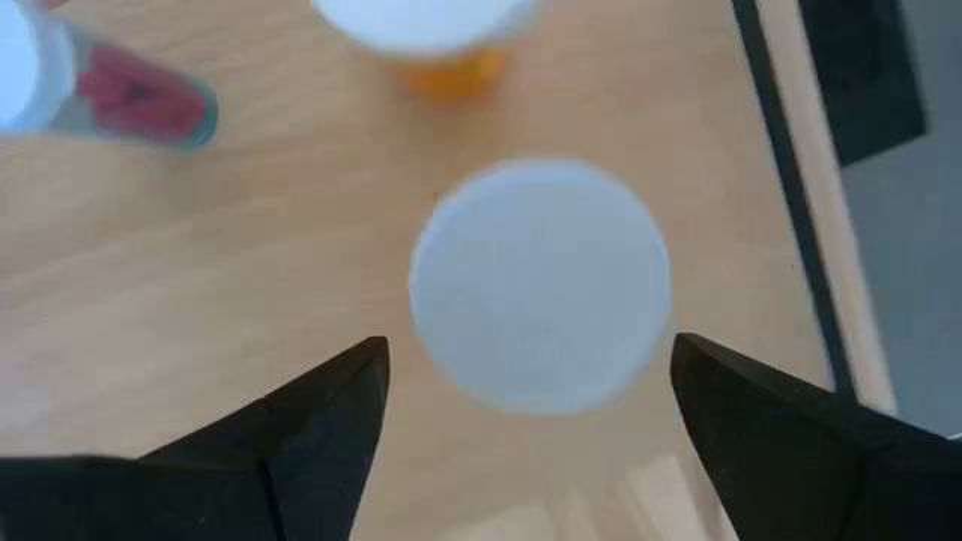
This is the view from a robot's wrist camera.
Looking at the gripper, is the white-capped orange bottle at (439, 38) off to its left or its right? That's left.
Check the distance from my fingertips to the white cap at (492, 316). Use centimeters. The fingertips are 3.0 centimeters from the white cap at (492, 316).
